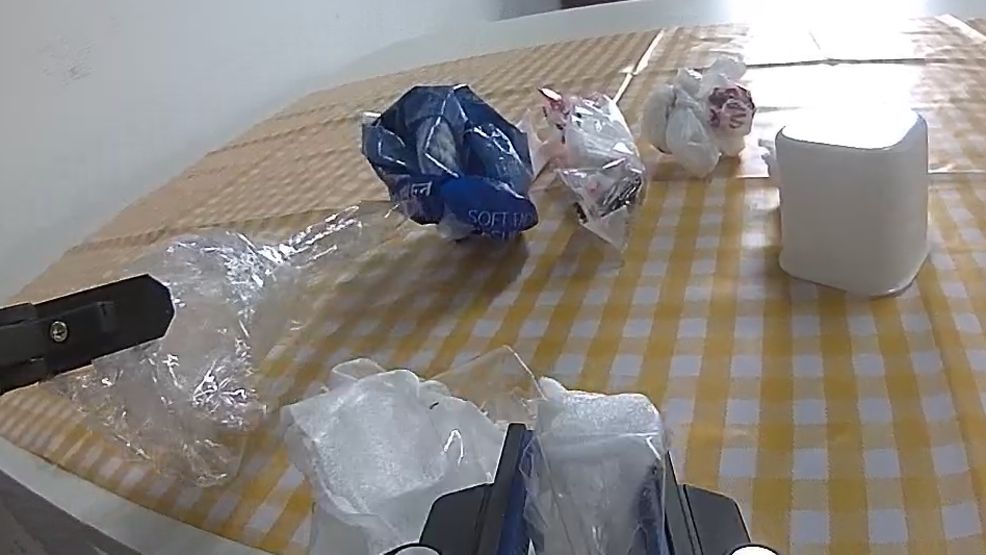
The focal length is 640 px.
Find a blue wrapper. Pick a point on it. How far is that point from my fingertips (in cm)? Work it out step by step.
Where the fingertips would meet: at (586, 465), depth ≈ 12.9 cm
Blue wrapper: at (449, 158), depth ≈ 27.1 cm
Ahead = object depth - fingertip depth = 27.1 - 12.9 = 14.2 cm
Right of the fingertips ≈ -5.9 cm
Down from the fingertips ≈ -9.4 cm
Straight-line distance = sqrt(ahead^2 + right^2 + down^2) = sqrt(14.2^2 + (-5.9)^2 + (-9.4)^2) = 18.0 cm
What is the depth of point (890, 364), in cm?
20.0
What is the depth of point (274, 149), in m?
0.668
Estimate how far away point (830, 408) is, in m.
0.190
